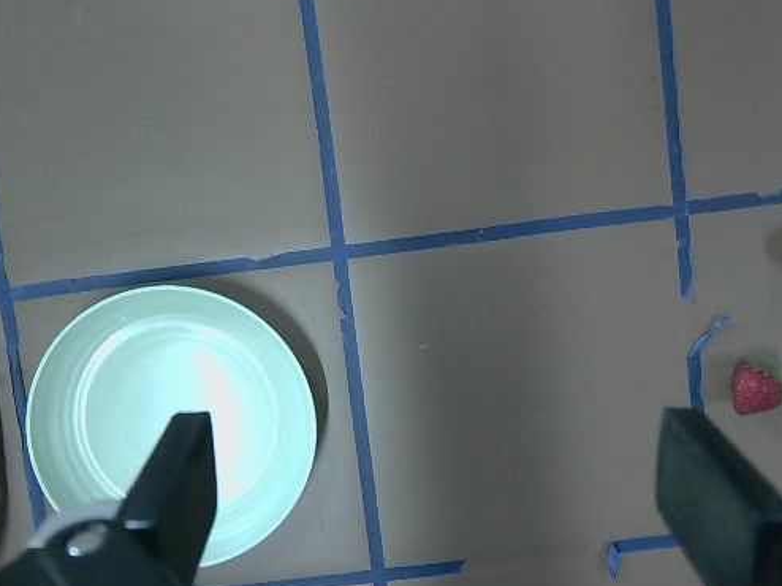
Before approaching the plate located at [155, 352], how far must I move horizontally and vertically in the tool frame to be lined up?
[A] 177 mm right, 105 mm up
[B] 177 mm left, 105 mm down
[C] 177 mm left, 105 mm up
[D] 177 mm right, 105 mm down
B
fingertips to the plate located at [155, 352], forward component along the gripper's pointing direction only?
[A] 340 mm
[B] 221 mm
A
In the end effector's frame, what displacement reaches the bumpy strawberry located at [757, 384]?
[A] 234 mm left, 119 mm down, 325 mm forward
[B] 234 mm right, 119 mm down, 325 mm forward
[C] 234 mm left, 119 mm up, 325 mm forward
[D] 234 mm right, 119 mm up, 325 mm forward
B
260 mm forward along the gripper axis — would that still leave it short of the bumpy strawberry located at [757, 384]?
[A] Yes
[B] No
A
